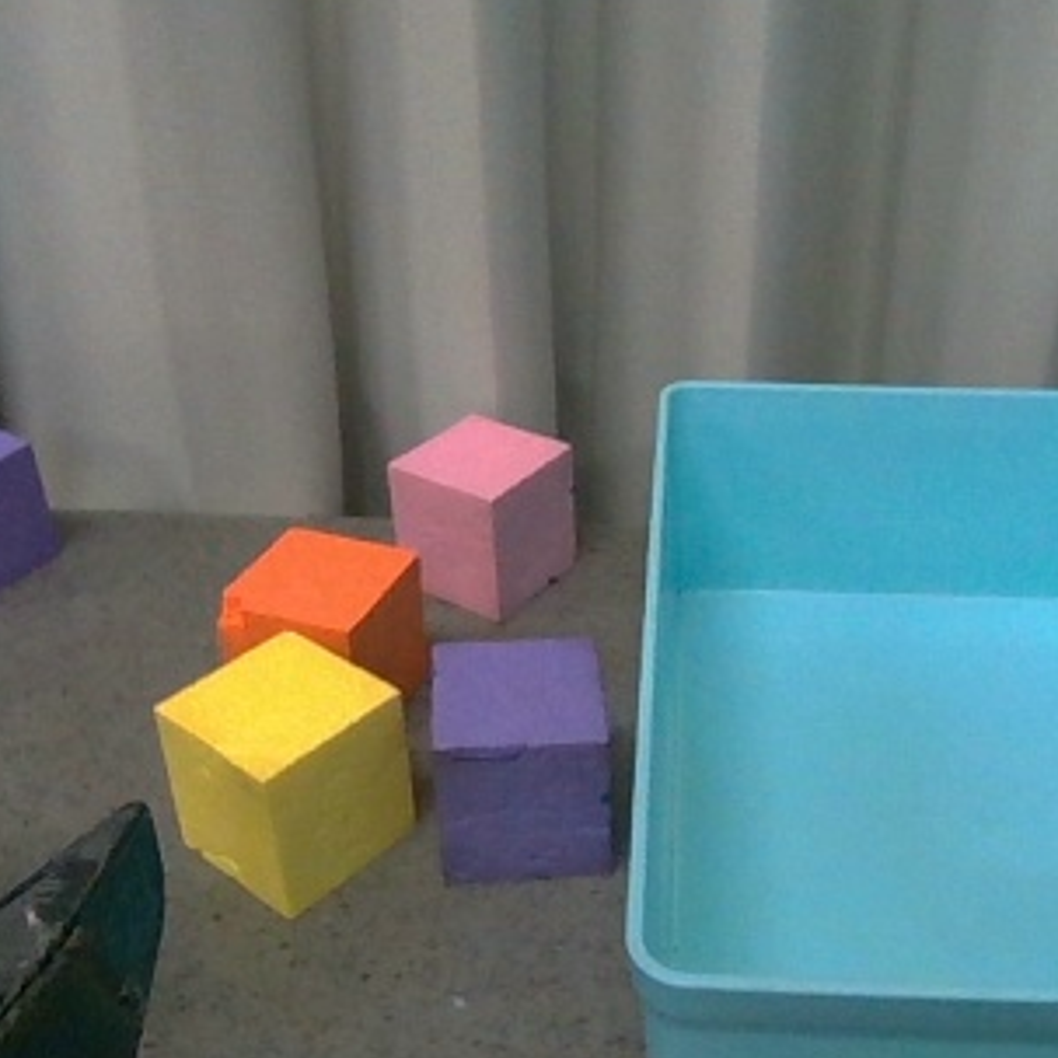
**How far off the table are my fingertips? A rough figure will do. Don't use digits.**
twenty-seven centimetres

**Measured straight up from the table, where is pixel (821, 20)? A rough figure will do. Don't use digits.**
twenty-four centimetres

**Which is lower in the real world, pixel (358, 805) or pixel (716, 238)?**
pixel (358, 805)

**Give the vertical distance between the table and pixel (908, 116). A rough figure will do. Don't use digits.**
nineteen centimetres

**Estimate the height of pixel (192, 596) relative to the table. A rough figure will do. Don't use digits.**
zero centimetres

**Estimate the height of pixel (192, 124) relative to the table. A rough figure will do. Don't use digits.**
twenty centimetres

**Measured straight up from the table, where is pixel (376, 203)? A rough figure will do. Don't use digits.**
sixteen centimetres

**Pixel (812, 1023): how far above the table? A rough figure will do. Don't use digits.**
nine centimetres

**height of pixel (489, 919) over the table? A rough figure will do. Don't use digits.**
zero centimetres

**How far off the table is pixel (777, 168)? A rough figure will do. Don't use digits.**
eighteen centimetres

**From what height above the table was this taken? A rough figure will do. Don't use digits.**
thirty-four centimetres

